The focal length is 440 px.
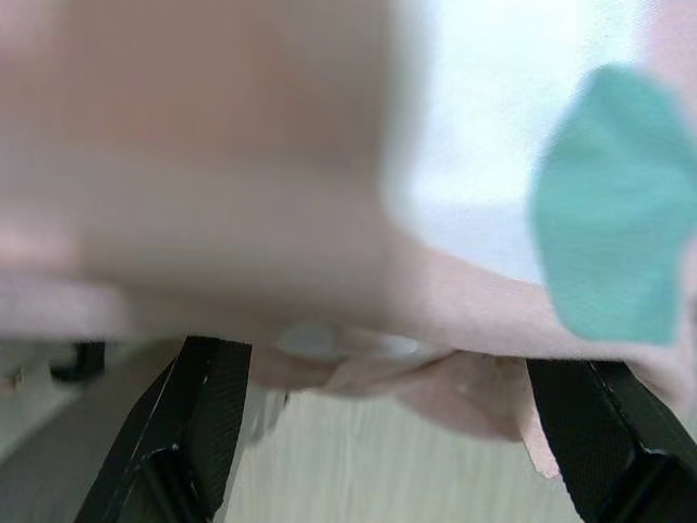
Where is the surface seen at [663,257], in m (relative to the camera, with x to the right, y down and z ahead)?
(0.053, 0.000, 0.073)

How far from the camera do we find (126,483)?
61mm

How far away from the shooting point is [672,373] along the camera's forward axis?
0.240 feet

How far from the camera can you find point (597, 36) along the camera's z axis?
7.3cm

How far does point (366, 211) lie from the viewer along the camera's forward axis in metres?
0.07

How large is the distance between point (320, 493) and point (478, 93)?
0.65 meters

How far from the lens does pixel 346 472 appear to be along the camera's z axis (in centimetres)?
61.3

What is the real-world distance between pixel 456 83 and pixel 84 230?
6.3cm

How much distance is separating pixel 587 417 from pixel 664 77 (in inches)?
2.34

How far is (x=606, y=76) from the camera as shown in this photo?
0.07m

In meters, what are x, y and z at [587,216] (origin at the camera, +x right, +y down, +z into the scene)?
(0.040, -0.007, 0.073)

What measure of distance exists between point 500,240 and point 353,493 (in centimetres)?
63.5

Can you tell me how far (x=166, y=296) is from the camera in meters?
0.07

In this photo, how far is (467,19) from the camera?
0.07m

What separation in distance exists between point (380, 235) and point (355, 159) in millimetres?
14

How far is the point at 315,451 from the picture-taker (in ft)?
2.01

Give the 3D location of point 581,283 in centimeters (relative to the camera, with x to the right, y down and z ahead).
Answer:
(3.8, 0.5, 7.2)
